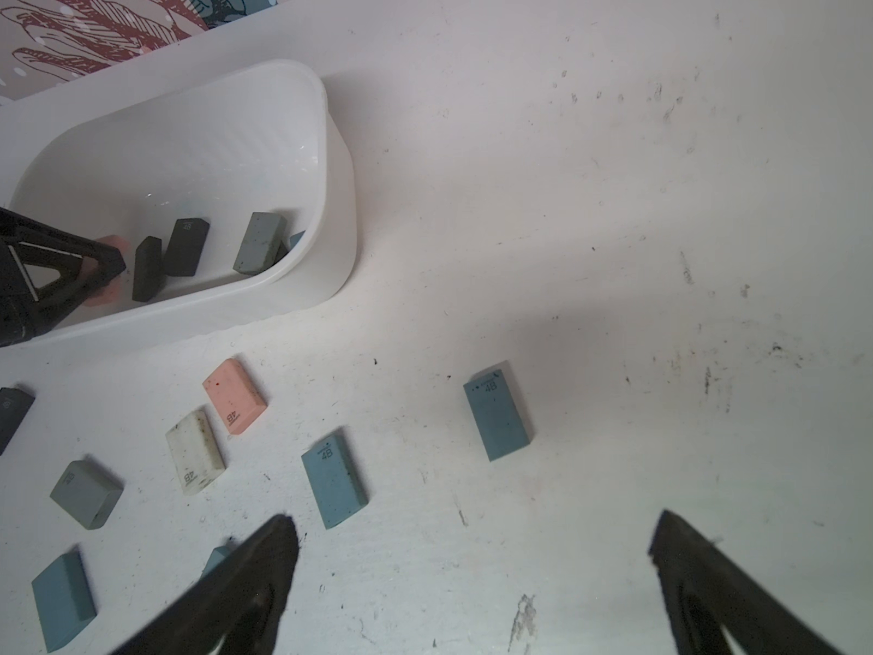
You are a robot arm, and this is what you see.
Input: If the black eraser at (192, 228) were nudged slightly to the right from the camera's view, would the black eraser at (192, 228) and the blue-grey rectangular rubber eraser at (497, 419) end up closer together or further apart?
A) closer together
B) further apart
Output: A) closer together
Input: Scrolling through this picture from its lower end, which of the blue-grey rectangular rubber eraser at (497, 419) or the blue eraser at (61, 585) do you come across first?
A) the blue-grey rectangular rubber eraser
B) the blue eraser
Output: B) the blue eraser
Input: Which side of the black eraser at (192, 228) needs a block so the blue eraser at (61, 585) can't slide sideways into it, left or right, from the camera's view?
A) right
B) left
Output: B) left
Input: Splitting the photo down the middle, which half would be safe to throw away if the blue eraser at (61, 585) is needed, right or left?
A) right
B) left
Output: A) right
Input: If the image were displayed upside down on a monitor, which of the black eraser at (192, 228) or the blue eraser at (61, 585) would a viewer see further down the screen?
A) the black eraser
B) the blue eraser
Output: A) the black eraser
